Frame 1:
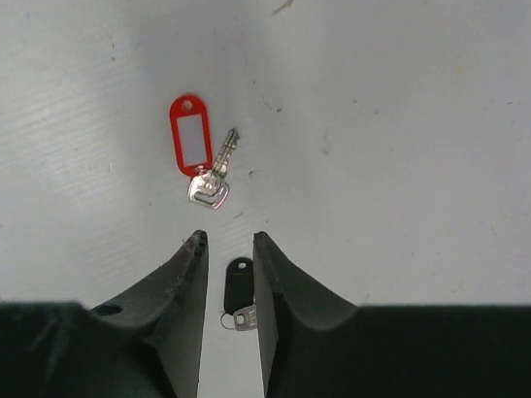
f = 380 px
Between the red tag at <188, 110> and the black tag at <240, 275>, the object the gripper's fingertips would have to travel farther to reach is the black tag.
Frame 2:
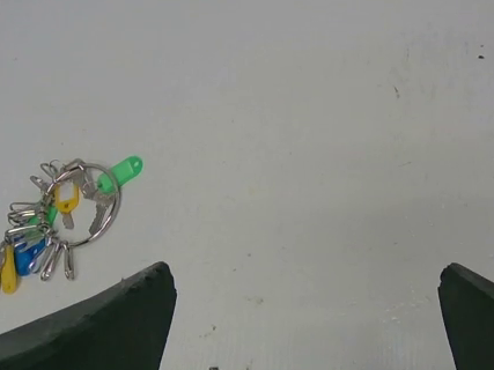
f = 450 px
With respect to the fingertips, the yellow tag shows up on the left side of the frame.
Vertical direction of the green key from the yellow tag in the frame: up
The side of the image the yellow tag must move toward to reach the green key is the right.
